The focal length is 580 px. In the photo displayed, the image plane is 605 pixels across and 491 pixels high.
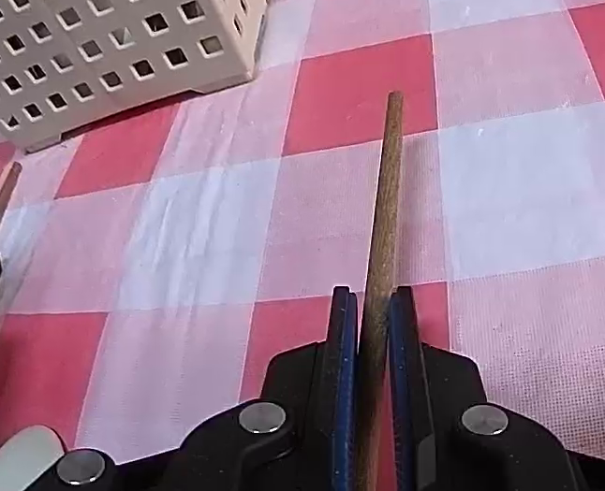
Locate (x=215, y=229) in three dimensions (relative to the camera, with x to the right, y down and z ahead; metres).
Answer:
(-0.029, -0.005, 0.195)

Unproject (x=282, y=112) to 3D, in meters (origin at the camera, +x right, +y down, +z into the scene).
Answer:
(-0.008, -0.051, 0.221)

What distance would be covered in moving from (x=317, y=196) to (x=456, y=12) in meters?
0.105

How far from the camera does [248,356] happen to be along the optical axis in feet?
0.529

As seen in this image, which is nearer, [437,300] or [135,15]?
[437,300]

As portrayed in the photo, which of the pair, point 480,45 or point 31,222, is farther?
point 31,222

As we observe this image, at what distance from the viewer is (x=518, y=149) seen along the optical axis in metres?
0.168

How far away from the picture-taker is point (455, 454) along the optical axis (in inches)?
3.06

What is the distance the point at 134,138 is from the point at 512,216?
0.551 ft

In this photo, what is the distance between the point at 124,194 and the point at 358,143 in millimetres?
98

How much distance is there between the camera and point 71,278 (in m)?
0.210

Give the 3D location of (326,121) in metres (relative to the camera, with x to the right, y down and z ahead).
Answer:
(0.008, -0.045, 0.208)

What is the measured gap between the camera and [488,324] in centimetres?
14.0

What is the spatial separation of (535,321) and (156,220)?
0.137 metres

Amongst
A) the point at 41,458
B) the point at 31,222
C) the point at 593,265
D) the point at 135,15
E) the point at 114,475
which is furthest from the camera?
the point at 31,222

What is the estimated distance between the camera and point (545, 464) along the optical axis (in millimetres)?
70

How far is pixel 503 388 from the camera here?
0.129 metres

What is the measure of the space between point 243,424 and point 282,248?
10.1 cm

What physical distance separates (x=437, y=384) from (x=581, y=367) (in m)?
0.053

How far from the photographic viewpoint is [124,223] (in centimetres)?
21.6

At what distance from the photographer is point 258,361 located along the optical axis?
0.522 feet

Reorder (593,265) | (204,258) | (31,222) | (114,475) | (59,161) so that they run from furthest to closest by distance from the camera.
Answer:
(59,161)
(31,222)
(204,258)
(593,265)
(114,475)

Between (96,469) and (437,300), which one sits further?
(437,300)
